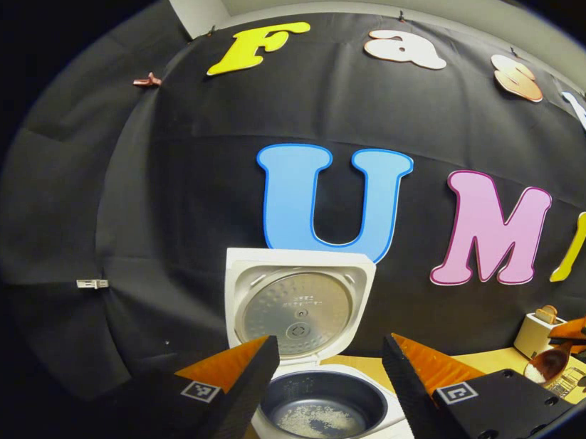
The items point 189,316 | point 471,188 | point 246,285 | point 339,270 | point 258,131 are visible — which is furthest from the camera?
point 189,316

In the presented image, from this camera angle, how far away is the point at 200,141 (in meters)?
0.545

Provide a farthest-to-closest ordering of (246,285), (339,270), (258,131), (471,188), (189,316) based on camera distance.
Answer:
(189,316), (258,131), (471,188), (339,270), (246,285)

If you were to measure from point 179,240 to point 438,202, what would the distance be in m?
0.669

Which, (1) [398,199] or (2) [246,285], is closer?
(2) [246,285]

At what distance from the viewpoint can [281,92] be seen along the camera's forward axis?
0.496 metres

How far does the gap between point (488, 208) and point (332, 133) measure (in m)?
0.413

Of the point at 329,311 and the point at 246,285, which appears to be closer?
the point at 246,285

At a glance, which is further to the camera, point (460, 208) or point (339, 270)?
point (460, 208)

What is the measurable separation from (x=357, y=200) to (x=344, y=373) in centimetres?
40.3

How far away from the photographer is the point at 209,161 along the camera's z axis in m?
0.542

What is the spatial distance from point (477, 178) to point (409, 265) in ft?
0.947

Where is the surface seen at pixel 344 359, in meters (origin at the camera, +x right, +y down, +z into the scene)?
(0.139, 0.486, 0.561)

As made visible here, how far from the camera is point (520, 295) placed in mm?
362

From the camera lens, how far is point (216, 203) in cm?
55.0

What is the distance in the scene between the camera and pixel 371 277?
0.362m

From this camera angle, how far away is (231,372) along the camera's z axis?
8.9cm

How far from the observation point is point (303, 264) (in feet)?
1.035

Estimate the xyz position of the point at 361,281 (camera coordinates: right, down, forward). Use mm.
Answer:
(115, 120, 363)

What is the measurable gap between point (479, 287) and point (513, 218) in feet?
0.730

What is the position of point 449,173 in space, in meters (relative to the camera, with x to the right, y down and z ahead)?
(0.342, -0.125, 0.413)

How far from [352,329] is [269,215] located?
327 millimetres

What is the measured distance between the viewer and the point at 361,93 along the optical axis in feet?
1.488
